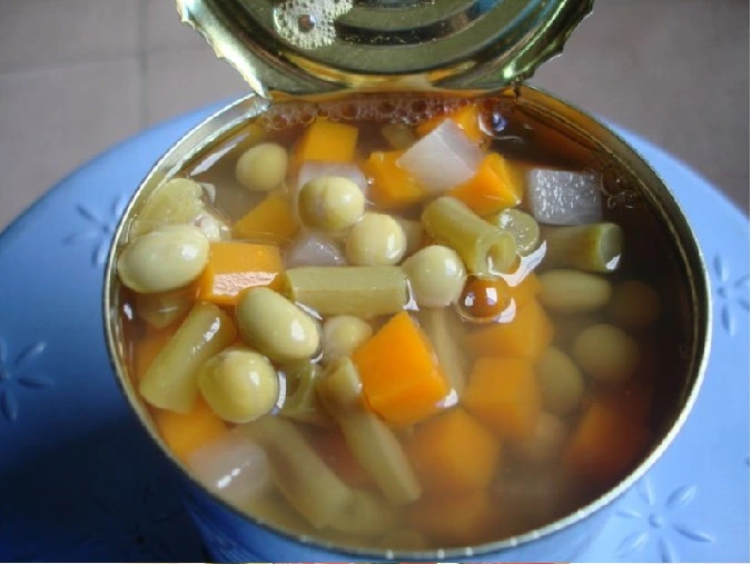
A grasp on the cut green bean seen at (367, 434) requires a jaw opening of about 0.2in.
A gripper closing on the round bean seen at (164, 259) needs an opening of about 0.3in.
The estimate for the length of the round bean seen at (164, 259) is 0.5in.
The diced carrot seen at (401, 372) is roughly 0.5in across.
